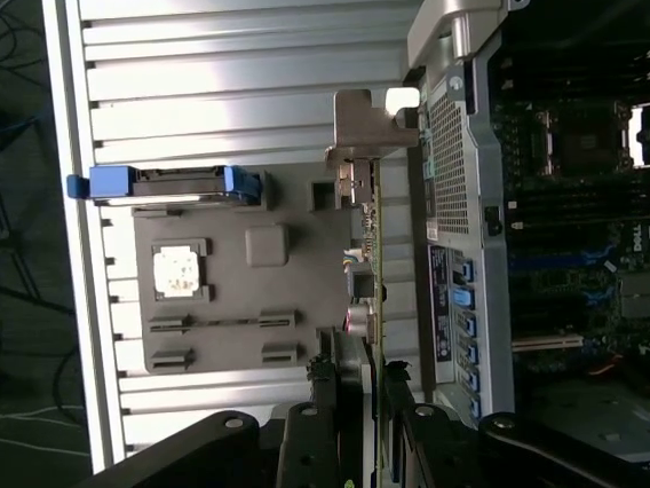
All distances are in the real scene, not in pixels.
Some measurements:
As the crow flies, the spot at pixel column 242, row 430 to the spot at pixel column 192, row 78 is 0.43 m.
Measured point to point, the spot at pixel column 509, row 127 and the spot at pixel column 220, row 377 are 0.39 m apart.
The spot at pixel column 331, row 42 lies at a distance from the spot at pixel column 172, row 425 of about 0.43 m.
Of the spot at pixel column 242, row 430 and the spot at pixel column 192, row 78, the lower depth value goes to the spot at pixel column 242, row 430.
The distance from the camera to the spot at pixel column 331, row 42 is 0.45 m.
From the camera's viewpoint, the farther of the spot at pixel column 172, row 425 and the spot at pixel column 190, row 199 is the spot at pixel column 172, row 425.
The camera is separated from the spot at pixel column 509, row 127 by 0.44 m.
